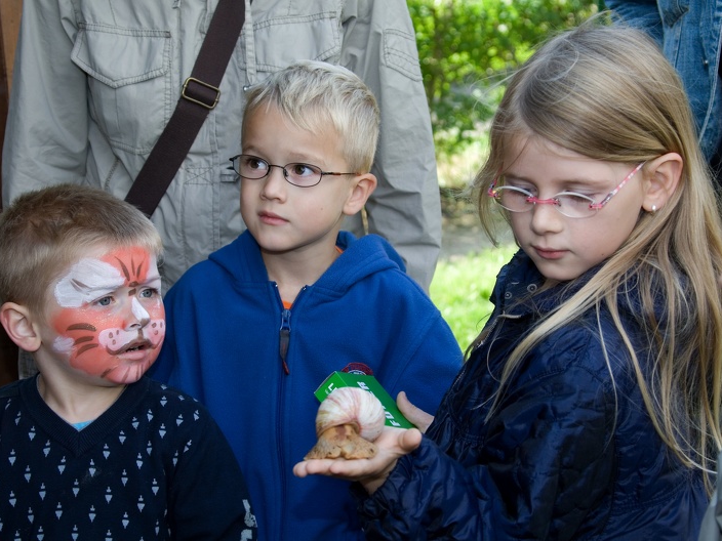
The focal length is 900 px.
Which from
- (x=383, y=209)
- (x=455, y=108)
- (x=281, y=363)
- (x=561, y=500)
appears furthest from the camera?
(x=455, y=108)

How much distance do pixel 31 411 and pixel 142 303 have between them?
398mm

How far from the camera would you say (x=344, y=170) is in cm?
274

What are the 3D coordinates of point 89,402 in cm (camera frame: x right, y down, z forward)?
(-73, 35, 240)

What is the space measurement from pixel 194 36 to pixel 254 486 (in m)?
1.50

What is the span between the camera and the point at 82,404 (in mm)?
2398

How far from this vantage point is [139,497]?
7.44ft

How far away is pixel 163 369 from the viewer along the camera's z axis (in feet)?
9.24

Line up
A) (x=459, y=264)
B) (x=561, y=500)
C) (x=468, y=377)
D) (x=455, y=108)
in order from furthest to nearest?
(x=455, y=108) > (x=459, y=264) > (x=468, y=377) > (x=561, y=500)

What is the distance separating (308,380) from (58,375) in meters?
0.70

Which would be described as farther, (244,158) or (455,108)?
(455,108)

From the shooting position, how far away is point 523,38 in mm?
9453

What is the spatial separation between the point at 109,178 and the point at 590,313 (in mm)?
1853

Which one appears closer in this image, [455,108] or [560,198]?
[560,198]

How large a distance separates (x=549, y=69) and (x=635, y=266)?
515 mm

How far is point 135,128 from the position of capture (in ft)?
9.97

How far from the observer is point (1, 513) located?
7.39ft

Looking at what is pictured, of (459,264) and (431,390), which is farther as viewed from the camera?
(459,264)

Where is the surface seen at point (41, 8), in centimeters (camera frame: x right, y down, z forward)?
(-110, -90, 309)

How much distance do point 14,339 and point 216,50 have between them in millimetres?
1175

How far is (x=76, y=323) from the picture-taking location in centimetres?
234

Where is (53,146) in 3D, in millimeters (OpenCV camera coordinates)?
(-1076, -437, 3143)

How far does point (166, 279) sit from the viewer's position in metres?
3.16
